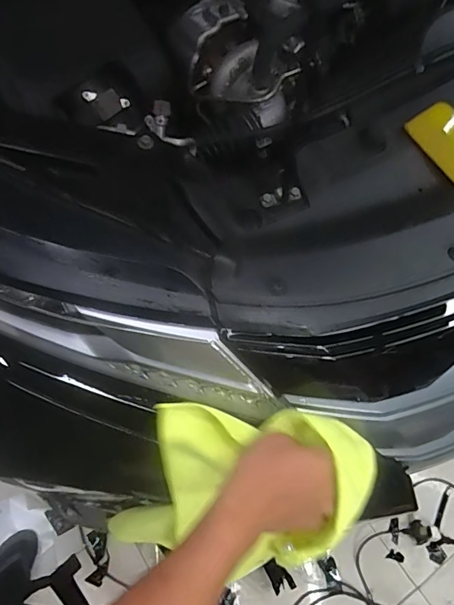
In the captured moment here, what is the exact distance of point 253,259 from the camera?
431 millimetres

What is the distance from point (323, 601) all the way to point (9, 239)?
1.264m

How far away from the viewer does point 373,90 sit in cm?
58.6

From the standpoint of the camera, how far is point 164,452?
45.3 cm

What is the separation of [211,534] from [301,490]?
9.0cm

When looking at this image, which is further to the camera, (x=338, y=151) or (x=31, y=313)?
(x=338, y=151)

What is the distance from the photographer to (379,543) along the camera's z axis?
124.2 cm

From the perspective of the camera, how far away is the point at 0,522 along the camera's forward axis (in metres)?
1.188

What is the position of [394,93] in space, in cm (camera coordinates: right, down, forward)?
(21.5, -26.9, 59.1)

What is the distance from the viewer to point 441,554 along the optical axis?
48.78 inches

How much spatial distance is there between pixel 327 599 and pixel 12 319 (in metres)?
1.196

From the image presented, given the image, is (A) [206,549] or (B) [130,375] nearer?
(A) [206,549]

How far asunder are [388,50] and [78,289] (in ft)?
2.136

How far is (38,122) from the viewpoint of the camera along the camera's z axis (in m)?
0.491

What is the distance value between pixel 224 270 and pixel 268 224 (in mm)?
103

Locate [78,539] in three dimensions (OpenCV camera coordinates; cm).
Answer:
(-42.9, 68.4, 121.3)

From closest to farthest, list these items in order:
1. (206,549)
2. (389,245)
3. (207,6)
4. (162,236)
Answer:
(206,549) < (162,236) < (389,245) < (207,6)

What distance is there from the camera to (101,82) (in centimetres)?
55.1

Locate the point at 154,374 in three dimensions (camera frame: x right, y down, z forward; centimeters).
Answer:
(-7.5, 7.4, 44.3)

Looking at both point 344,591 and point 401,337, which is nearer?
point 401,337

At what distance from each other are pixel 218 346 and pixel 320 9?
51.2cm

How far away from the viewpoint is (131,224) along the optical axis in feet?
1.395

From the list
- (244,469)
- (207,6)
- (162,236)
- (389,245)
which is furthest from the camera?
(207,6)
